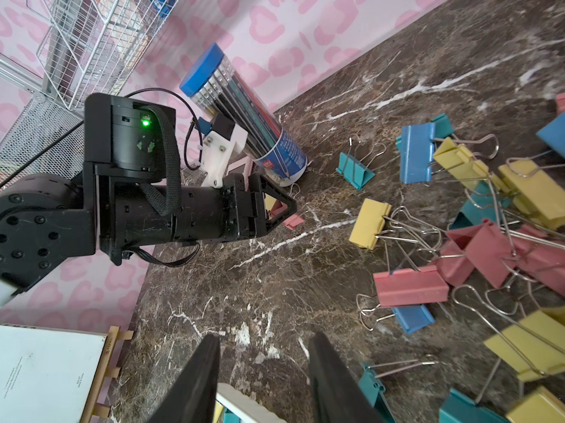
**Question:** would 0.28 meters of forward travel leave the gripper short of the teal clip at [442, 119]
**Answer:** Nope

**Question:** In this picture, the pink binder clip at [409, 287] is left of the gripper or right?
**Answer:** I'm going with right.

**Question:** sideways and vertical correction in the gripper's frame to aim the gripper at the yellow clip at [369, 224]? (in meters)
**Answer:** Aligning the claw with the yellow clip at [369, 224] in the end effector's frame takes 0.120 meters to the right and 0.041 meters down.

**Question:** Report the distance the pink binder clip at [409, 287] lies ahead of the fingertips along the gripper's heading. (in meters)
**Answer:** 0.091 meters or so.

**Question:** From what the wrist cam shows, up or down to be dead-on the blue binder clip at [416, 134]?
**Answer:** Shift up, then it points at the blue binder clip at [416, 134].

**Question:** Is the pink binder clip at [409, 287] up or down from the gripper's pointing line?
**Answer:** In the gripper's frame, the vertical direction toward the pink binder clip at [409, 287] is down.

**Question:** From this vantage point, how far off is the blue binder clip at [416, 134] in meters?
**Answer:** That's 0.220 meters.

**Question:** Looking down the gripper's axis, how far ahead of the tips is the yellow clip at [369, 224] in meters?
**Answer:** Roughly 0.168 meters ahead of the tips.

